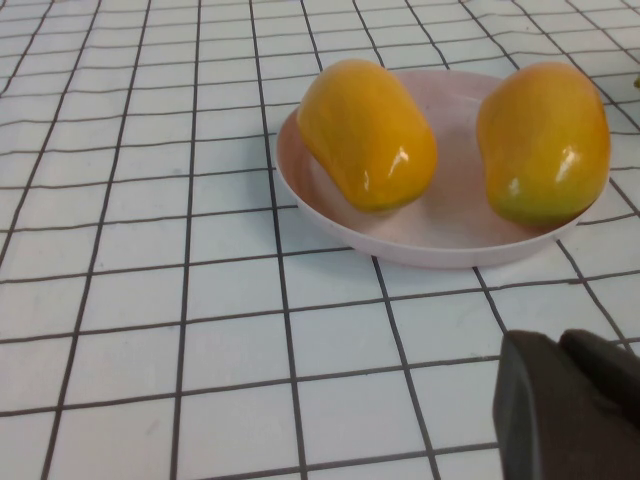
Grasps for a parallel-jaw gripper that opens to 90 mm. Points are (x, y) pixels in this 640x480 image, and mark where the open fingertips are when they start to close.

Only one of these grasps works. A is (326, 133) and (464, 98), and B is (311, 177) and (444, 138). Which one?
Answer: B

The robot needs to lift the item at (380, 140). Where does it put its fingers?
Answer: [[302, 165], [432, 125]]

